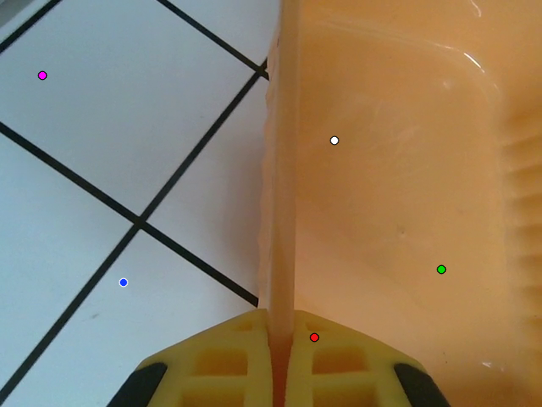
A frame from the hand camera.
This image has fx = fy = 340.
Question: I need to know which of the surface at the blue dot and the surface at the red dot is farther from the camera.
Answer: The surface at the blue dot.

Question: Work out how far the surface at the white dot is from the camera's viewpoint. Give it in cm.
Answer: ~17.1 centimetres.

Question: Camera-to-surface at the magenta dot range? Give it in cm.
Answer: ~15.5 centimetres.

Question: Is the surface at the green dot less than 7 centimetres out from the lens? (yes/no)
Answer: No.

